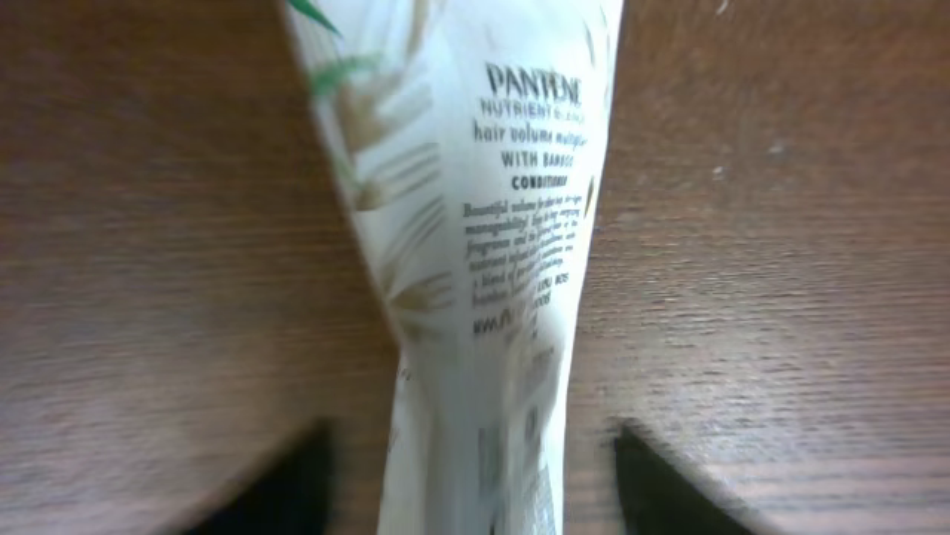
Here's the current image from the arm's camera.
Tell the distance of the fingers tips to the tube.

About 2.6 inches from the tube.

